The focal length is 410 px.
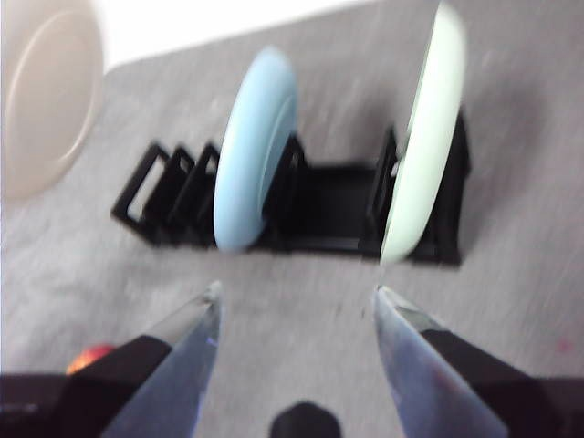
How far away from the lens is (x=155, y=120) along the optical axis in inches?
29.72

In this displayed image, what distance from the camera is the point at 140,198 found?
64.2 cm

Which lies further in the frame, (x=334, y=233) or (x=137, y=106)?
(x=137, y=106)

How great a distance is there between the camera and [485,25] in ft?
1.75

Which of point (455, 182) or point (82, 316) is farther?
point (82, 316)

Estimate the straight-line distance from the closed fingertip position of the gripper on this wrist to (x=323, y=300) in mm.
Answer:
282

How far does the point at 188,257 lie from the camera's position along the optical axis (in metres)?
0.53

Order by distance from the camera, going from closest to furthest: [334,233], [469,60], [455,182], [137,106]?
[455,182] < [334,233] < [469,60] < [137,106]

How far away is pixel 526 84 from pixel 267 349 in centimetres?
39.6

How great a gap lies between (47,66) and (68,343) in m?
0.37

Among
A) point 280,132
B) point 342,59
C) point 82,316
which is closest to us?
point 280,132

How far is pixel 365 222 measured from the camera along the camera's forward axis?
42.0cm

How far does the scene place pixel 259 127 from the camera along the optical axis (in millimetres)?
332

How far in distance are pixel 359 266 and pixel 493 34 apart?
0.35 m

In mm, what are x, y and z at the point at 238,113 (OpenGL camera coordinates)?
(-47, 81, -320)

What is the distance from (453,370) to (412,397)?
0.072ft

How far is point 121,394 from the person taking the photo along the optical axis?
0.07 meters

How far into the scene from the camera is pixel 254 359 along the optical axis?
1.327 feet

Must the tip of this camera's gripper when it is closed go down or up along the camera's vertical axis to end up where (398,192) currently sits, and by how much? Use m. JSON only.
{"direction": "up", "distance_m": 0.043}

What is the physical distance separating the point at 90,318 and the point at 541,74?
0.61 metres

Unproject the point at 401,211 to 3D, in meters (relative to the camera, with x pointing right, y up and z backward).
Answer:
(0.067, 0.004, -0.269)

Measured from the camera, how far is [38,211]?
2.453ft

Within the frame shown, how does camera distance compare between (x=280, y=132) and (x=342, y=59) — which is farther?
(x=342, y=59)

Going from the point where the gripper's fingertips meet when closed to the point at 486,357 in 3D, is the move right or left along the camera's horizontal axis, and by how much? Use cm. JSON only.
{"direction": "right", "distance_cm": 4.0}

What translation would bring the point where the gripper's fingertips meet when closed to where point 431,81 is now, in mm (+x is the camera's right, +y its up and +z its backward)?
(80, 109, -117)

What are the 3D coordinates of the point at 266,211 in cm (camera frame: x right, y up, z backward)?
(-3.3, 0.7, -41.2)

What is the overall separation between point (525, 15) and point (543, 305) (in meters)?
0.38
